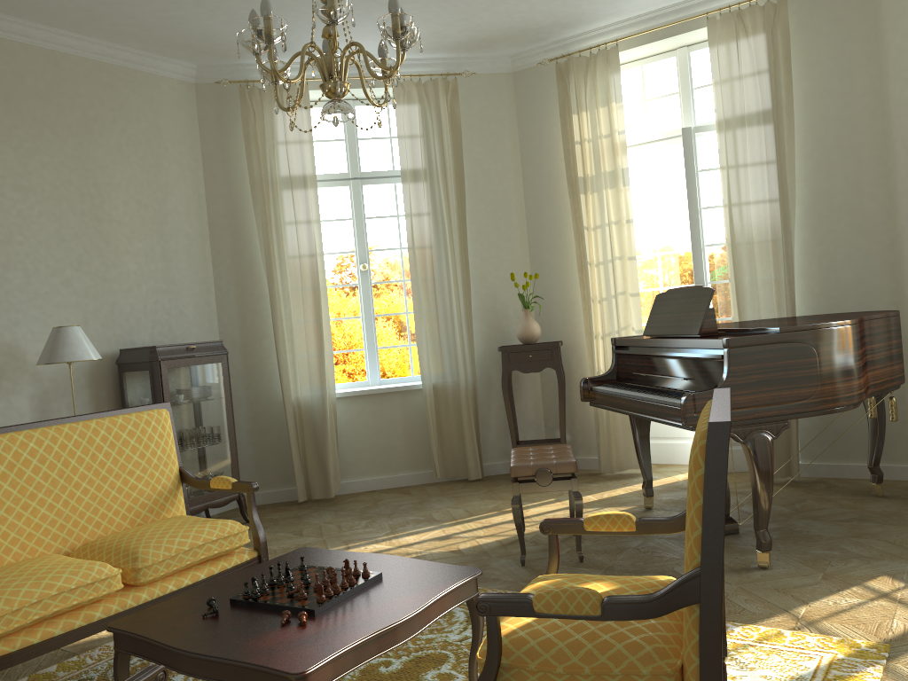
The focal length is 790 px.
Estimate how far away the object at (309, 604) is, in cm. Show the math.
Opposite edges: (231, 605), (381, 579)
True span ≈ 51.5 cm
Span in the image = sqrt((381 - 231)^2 + (605 - 579)^2) = 152 px
Distance from the camera = focal length * true span / span in the image = 790 * 51.5 / 152 = 267.7 cm
